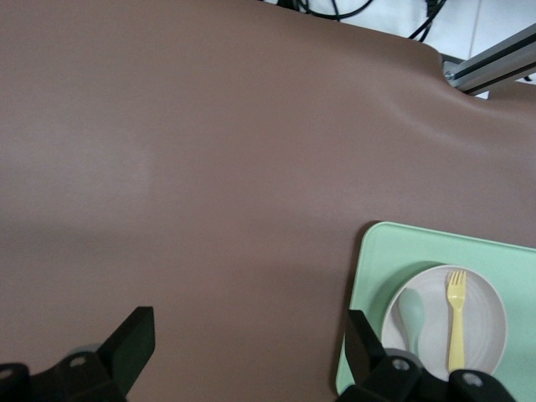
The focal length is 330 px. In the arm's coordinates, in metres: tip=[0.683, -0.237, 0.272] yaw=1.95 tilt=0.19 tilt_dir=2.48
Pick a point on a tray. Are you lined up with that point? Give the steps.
Tray: at (397, 251)
Where the gripper would land: (230, 253)
Gap right in the image ≈ 0.239 m
Gap up in the image ≈ -0.007 m
Image right, in the arm's axes = (cos(yaw), sin(yaw)) = (cos(1.95), sin(1.95)) = (-0.370, 0.929)
Image up, in the arm's axes = (-sin(yaw), cos(yaw)) = (-0.929, -0.370)
Move = gap right × image right + gap up × image up = 0.239 × (-0.370, 0.929) + (-0.007) × (-0.929, -0.370) = (-0.082, 0.225) m
Goal = tip + move = (0.683, -0.237) + (-0.082, 0.225) = (0.601, -0.012) m
Distance to move = √((-0.082)² + 0.225²) = 0.239 m
Lined up (within 0.02 m)? 0.239 ≥ 0.02, so no
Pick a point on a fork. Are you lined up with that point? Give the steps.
Fork: at (456, 280)
Where the gripper would land: (230, 253)
Gap right in the image ≈ 0.324 m
Gap up in the image ≈ -0.051 m
Image right, in the arm's axes = (cos(yaw), sin(yaw)) = (cos(1.95), sin(1.95)) = (-0.370, 0.929)
Image up, in the arm's axes = (-sin(yaw), cos(yaw)) = (-0.929, -0.370)
Move = gap right × image right + gap up × image up = 0.324 × (-0.370, 0.929) + (-0.051) × (-0.929, -0.370) = (-0.073, 0.320) m
Goal = tip + move = (0.683, -0.237) + (-0.073, 0.320) = (0.610, 0.083) m
Distance to move = √((-0.073)² + 0.320²) = 0.328 m
Lined up (within 0.02 m)? 0.328 ≥ 0.02, so no
